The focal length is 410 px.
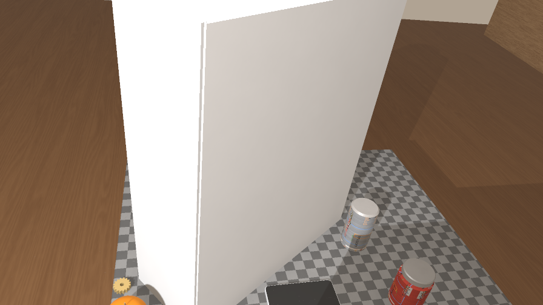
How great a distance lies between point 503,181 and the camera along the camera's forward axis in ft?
8.448

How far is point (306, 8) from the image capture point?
0.537 m

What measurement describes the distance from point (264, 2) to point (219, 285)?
48.6 cm

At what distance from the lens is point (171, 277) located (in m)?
0.722

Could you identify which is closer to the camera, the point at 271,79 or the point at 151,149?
the point at 271,79

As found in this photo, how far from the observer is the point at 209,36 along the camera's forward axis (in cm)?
43.5

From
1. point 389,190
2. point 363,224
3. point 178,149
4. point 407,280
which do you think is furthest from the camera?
point 389,190

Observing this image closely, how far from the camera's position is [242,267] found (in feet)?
2.502

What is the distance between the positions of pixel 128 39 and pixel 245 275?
0.487m

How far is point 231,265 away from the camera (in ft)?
2.377

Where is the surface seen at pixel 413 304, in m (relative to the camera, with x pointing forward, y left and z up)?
(0.830, -0.290, -0.311)

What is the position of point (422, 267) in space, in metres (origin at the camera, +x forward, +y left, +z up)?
(0.829, -0.307, -0.236)

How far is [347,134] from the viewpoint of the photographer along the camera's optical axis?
0.838 meters

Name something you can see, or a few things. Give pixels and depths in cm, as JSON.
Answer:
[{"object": "can", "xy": [359, 224], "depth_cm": 92.8}, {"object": "jar", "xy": [412, 283], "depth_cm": 80.6}, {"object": "gear", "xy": [120, 288], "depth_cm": 81.1}]

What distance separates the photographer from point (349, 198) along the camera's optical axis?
1.146m

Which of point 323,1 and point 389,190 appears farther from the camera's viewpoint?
point 389,190

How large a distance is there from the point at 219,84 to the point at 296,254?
1.899 feet

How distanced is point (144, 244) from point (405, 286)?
0.518 metres
